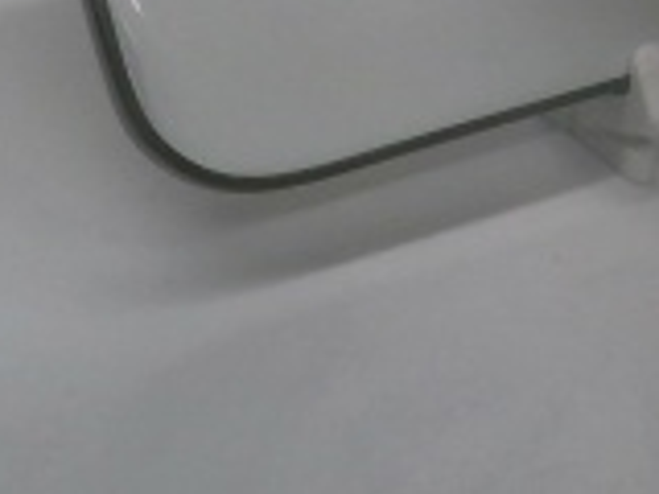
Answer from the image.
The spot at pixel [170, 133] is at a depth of 0.191 m.
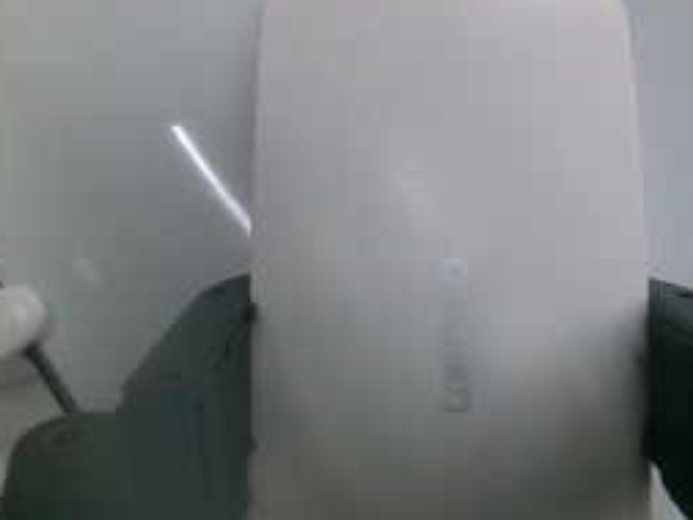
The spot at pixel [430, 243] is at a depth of 0.085 m.
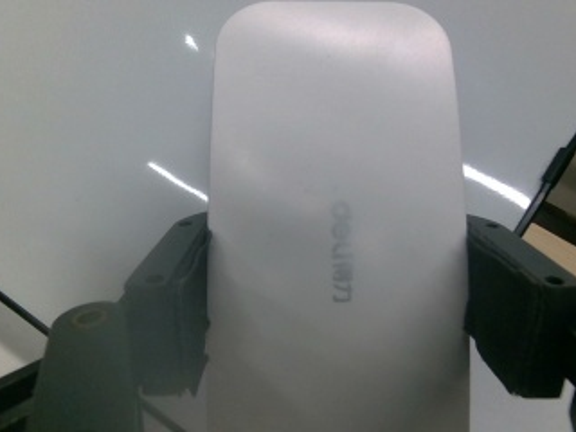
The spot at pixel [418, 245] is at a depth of 0.085 m.
